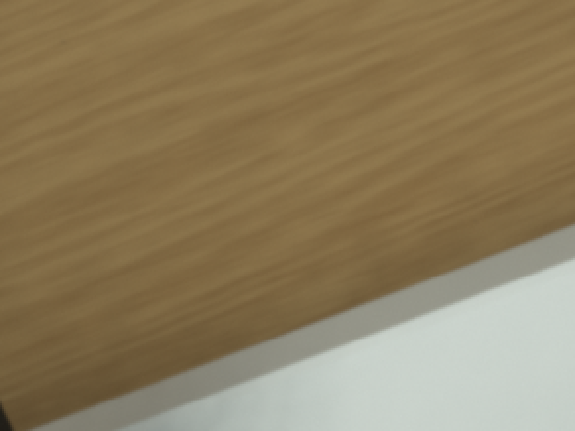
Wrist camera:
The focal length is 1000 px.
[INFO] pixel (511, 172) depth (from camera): 964 millimetres
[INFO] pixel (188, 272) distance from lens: 989 millimetres
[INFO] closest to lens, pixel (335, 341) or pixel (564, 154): pixel (335, 341)
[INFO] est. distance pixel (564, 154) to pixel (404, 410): 783 millimetres
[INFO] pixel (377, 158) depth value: 964 millimetres
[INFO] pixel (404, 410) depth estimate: 222 millimetres
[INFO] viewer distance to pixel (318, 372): 221 millimetres
